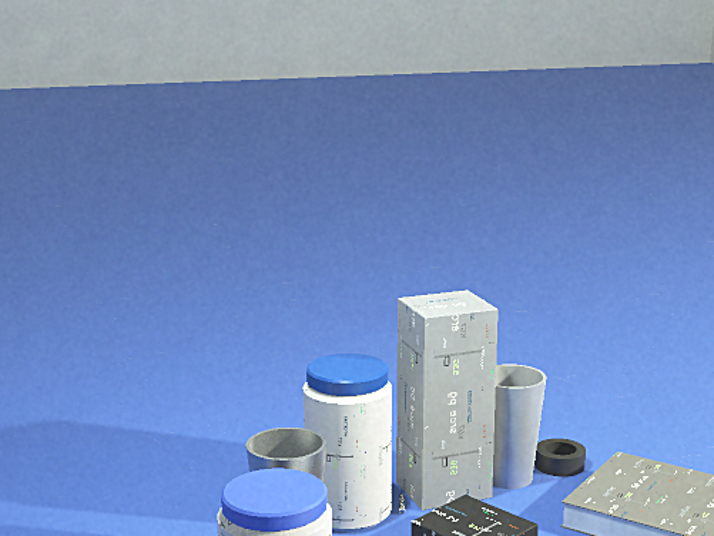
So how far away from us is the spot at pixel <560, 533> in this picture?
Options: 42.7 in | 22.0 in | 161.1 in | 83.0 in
42.7 in
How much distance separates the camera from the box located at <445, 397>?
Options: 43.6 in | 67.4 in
43.6 in
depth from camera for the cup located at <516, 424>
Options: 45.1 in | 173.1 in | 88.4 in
45.1 in
